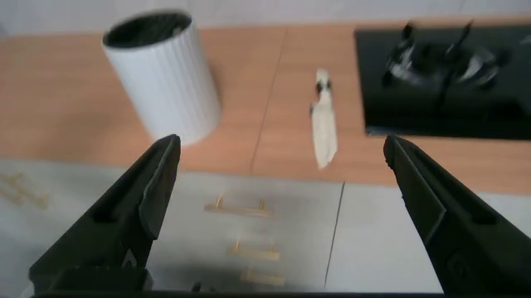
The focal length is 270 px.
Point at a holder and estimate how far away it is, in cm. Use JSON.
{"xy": [163, 76], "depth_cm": 39.5}
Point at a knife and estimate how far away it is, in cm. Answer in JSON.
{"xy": [323, 125], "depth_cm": 50.0}
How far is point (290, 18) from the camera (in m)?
0.83
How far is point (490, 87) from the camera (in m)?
0.54
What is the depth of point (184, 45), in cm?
39.7
